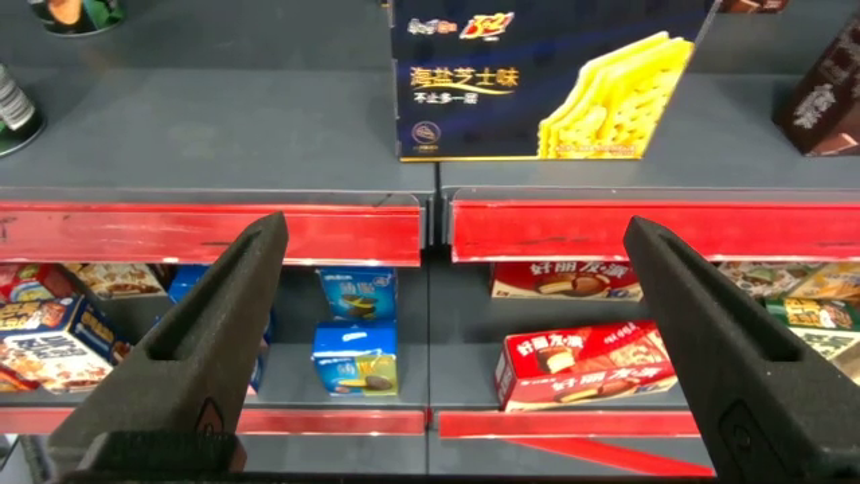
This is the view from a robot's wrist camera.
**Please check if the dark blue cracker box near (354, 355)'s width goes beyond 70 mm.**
Yes

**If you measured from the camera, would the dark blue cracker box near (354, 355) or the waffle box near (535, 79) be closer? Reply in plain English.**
The dark blue cracker box near (354, 355) and the waffle box near (535, 79) differ in depth, and the closer of them is the waffle box.

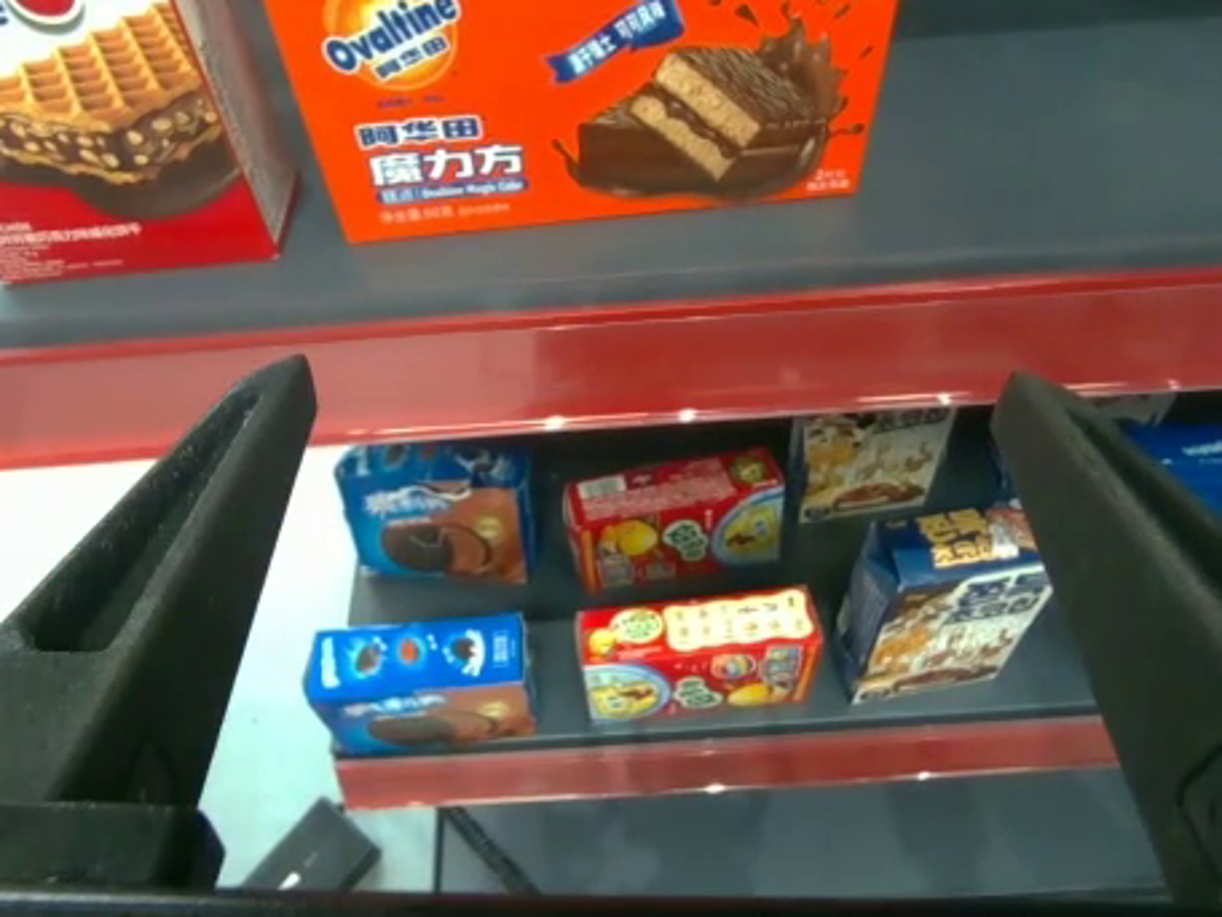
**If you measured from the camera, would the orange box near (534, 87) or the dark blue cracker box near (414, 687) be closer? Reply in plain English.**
The orange box near (534, 87) and the dark blue cracker box near (414, 687) differ in depth, and the closer of them is the orange box.

